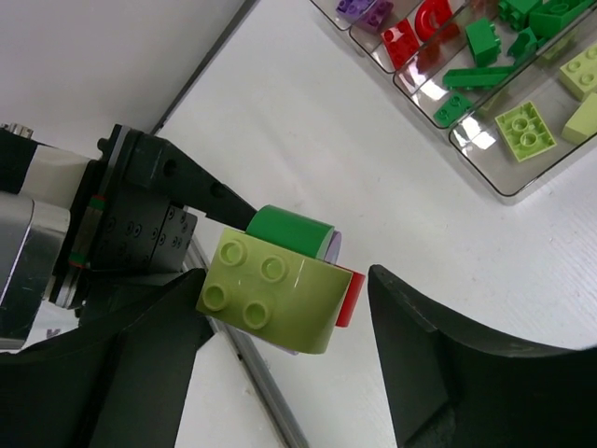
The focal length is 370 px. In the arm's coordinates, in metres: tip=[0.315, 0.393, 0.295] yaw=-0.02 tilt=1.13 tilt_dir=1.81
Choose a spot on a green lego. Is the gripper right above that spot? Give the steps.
Green lego: at (274, 293)
Going straight down, the gripper lands at: (287, 274)
Offset right in the image ~ 0.005 m, ignoring height (the point only appears left of the landing spot because of the viewpoint)
Offset up in the image ~ -0.008 m
Image right, in the arm's axes = (cos(yaw), sin(yaw)) = (cos(-0.02), sin(-0.02)) = (1.000, -0.020)
Image up, in the arm's axes = (-sin(yaw), cos(yaw)) = (0.020, 1.000)
Move = offset right * image right + offset up * image up = 0.005 * (1.000, -0.020) + (-0.008) * (0.020, 1.000) = (0.005, -0.008) m
New position = tip + move = (0.315, 0.393) + (0.005, -0.008) = (0.320, 0.385) m
Length of the move = sqrt(0.005**2 + (-0.008)**2) = 0.009 m
Lined up (within 0.02 m)? 0.009 < 0.02, so yes
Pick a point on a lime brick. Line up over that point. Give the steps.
Lime brick: at (576, 74)
Going straight down, the gripper lands at: (287, 274)
Offset right in the image ~ 0.149 m
Offset up in the image ~ 0.173 m
Image right, in the arm's axes = (cos(yaw), sin(yaw)) = (cos(-0.02), sin(-0.02)) = (1.000, -0.020)
Image up, in the arm's axes = (-sin(yaw), cos(yaw)) = (0.020, 1.000)
Move = offset right * image right + offset up * image up = 0.149 * (1.000, -0.020) + 0.173 * (0.020, 1.000) = (0.152, 0.170) m
New position = tip + move = (0.315, 0.393) + (0.152, 0.170) = (0.467, 0.563) m
Length of the move = sqrt(0.152**2 + 0.170**2) = 0.228 m
Already lined up (within 0.02 m)? 0.228 >= 0.02, so no
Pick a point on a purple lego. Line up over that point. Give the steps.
Purple lego: at (378, 13)
Going straight down, the gripper lands at: (287, 274)
Offset right in the image ~ -0.017 m, ignoring height (the point only appears right of the landing spot because of the viewpoint)
Offset up in the image ~ 0.300 m
Image right, in the arm's axes = (cos(yaw), sin(yaw)) = (cos(-0.02), sin(-0.02)) = (1.000, -0.020)
Image up, in the arm's axes = (-sin(yaw), cos(yaw)) = (0.020, 1.000)
Move = offset right * image right + offset up * image up = -0.017 * (1.000, -0.020) + 0.300 * (0.020, 1.000) = (-0.011, 0.300) m
New position = tip + move = (0.315, 0.393) + (-0.011, 0.300) = (0.304, 0.693) m
Length of the move = sqrt((-0.011)**2 + 0.300**2) = 0.300 m
Already lined up (within 0.02 m)? 0.300 >= 0.02, so no
